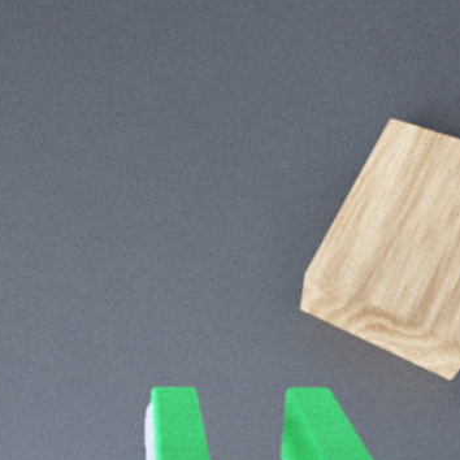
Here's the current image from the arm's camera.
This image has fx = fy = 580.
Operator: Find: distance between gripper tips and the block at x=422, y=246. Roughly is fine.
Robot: about 8 cm
